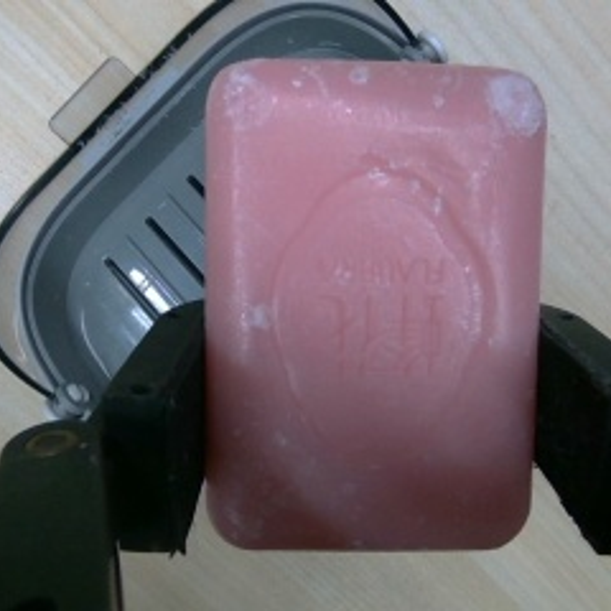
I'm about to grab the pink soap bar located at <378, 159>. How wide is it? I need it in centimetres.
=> 4.9
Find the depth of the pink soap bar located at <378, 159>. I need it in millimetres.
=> 78
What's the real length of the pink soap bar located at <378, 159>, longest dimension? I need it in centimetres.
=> 7.1
